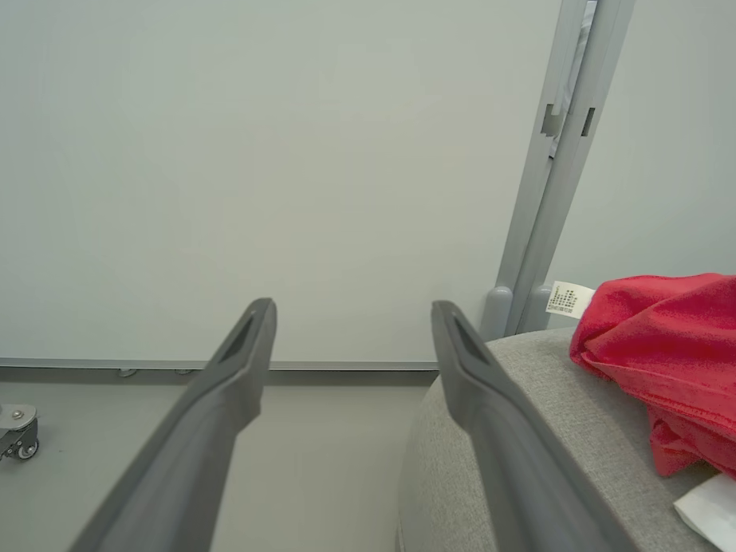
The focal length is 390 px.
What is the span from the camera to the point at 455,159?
0.53 metres

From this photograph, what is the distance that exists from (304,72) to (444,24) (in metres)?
0.17

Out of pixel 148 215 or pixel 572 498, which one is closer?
pixel 572 498

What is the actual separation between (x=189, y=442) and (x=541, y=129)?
1.862 feet

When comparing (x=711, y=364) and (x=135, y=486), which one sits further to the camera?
(x=711, y=364)

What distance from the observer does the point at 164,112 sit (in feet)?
1.54

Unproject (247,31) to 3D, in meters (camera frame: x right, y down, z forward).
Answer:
(-0.137, -0.279, 0.435)

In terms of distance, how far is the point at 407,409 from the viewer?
2.309ft

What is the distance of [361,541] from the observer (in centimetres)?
50.7

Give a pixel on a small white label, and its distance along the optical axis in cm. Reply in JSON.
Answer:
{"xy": [569, 297], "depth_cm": 30.3}

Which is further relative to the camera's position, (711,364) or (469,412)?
(711,364)

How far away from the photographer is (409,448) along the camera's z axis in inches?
15.39

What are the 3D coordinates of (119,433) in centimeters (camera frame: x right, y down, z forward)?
(-41.6, 26.5, 61.6)

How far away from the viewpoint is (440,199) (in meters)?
0.56

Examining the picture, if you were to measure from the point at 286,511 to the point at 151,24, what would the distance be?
638 mm

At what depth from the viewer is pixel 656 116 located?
52.1 centimetres

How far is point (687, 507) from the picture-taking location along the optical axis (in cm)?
20.1

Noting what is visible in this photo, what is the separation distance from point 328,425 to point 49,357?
509 mm
